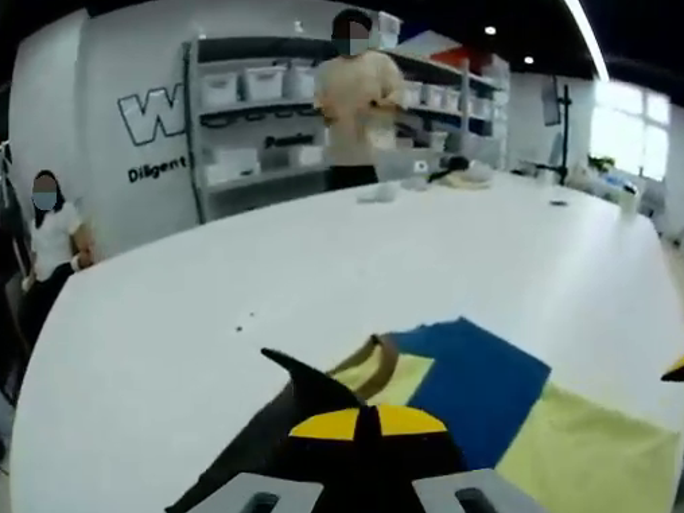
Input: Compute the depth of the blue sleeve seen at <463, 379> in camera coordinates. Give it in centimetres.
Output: approx. 26 cm
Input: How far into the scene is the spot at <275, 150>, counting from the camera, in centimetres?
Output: approx. 255 cm
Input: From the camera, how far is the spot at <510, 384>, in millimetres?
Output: approx. 244 mm
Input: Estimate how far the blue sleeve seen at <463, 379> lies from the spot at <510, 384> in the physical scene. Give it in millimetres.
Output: approx. 55 mm
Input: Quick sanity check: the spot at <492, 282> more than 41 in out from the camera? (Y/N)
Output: N
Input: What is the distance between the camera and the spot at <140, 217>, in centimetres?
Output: approx. 196 cm
